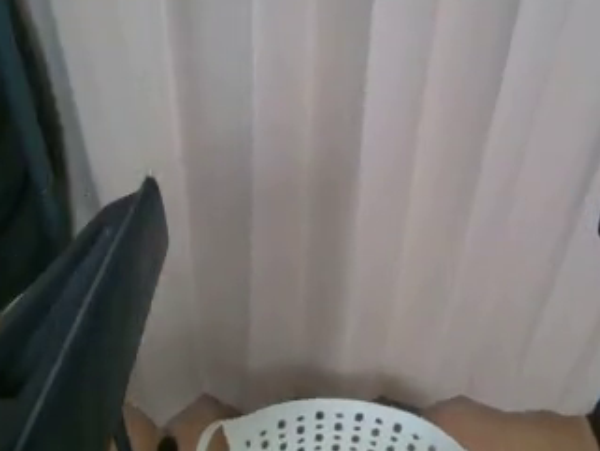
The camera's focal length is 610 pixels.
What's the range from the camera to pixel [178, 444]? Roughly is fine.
127 cm.
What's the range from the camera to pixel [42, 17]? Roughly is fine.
76 cm.
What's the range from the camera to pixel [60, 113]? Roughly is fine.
86 cm.
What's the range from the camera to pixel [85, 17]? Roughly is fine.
76 cm.
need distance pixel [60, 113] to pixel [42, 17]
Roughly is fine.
14 cm.
